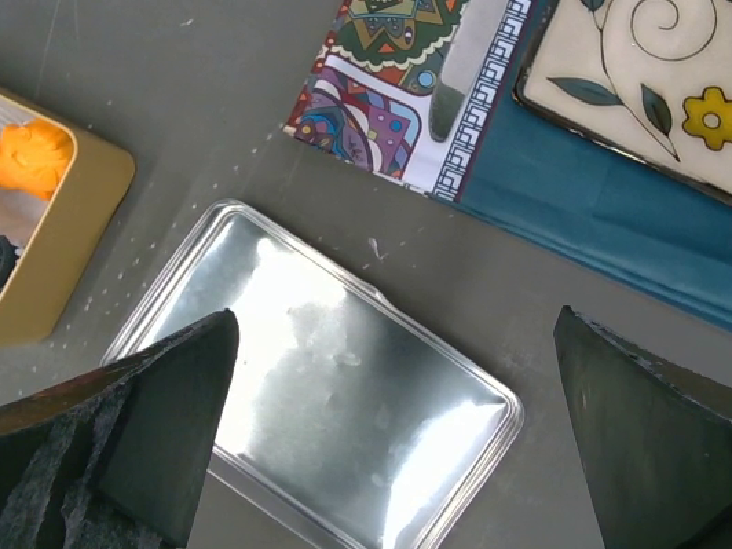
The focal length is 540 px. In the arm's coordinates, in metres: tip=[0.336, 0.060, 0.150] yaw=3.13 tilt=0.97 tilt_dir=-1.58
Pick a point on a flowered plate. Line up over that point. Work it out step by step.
Flowered plate: at (662, 58)
Going straight down, the gripper lands at: (398, 316)
Gap right in the picture ≈ 0.135 m
Gap up in the picture ≈ 0.134 m
Picture right, in the arm's axes = (cos(yaw), sin(yaw)) = (cos(3.13), sin(3.13)) = (-1.000, 0.012)
Picture up, in the arm's axes = (-sin(yaw), cos(yaw)) = (-0.012, -1.000)
Move = gap right × picture right + gap up × picture up = 0.135 × (-1.000, 0.012) + 0.134 × (-0.012, -1.000) = (-0.137, -0.132) m
Goal = tip + move = (0.336, 0.060) + (-0.137, -0.132) = (0.199, -0.072) m
Distance to move = √((-0.137)² + (-0.132)²) = 0.190 m
Lined up before moving (within 0.02 m)? 0.190 ≥ 0.02, so no
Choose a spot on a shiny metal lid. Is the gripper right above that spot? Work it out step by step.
Shiny metal lid: at (362, 432)
Going straight down, the gripper lands at: (398, 316)
Gap right in the picture ≈ -0.018 m
Gap up in the picture ≈ -0.060 m
Picture right, in the arm's axes = (cos(yaw), sin(yaw)) = (cos(3.13), sin(3.13)) = (-1.000, 0.012)
Picture up, in the arm's axes = (-sin(yaw), cos(yaw)) = (-0.012, -1.000)
Move = gap right × picture right + gap up × picture up = -0.018 × (-1.000, 0.012) + (-0.060) × (-0.012, -1.000) = (0.019, 0.060) m
Goal = tip + move = (0.336, 0.060) + (0.019, 0.060) = (0.355, 0.120) m
Distance to move = √(0.019² + 0.060²) = 0.063 m
Lined up (within 0.02 m)? 0.063 ≥ 0.02, so no
